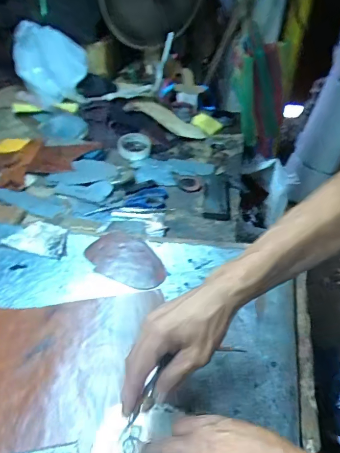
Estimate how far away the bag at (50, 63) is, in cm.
109.5
